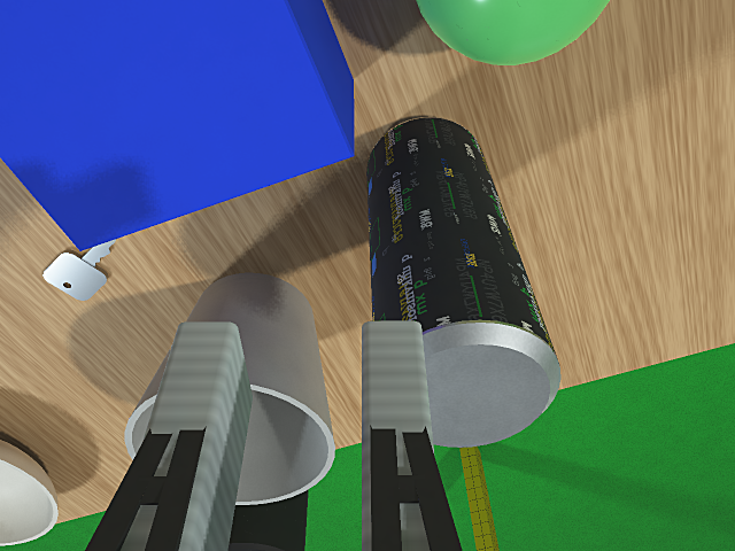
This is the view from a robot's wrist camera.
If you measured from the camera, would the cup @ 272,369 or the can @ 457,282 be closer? The can
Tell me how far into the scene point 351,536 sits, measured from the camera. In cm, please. 225.6 centimetres
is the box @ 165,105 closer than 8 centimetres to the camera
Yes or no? No
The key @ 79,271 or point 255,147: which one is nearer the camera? Point 255,147
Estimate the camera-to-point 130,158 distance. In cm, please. 19.2 centimetres
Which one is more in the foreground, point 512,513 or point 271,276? Point 271,276
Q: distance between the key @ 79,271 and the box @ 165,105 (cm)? 15.6 centimetres
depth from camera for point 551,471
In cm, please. 200.7 centimetres
